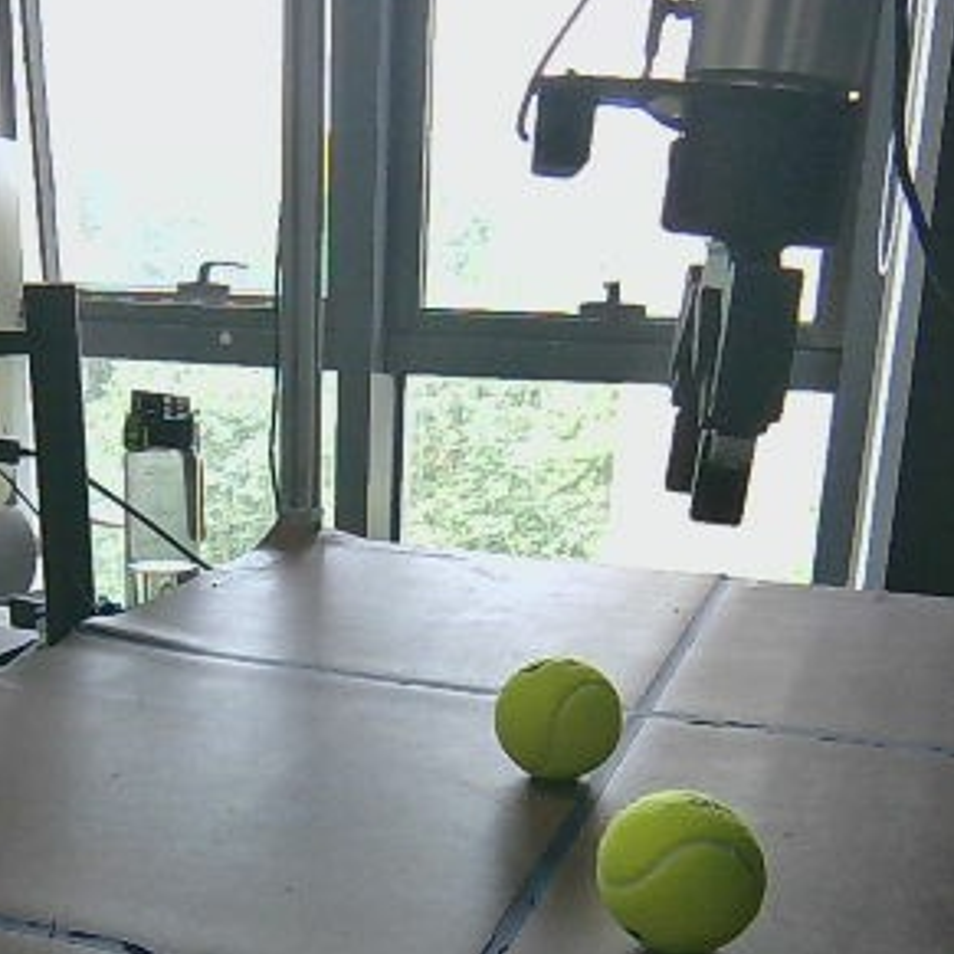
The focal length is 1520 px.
Operator: Work out how far the ball located at [680, 860] is from the camera's viewpoint. Measure in mm. No need to be exact. Just the number.
Robot: 604
Operator: How far should the jaws open to grab the ball located at [680, 860]? Measure in mm. No need to be exact. Just the number.
Robot: 66
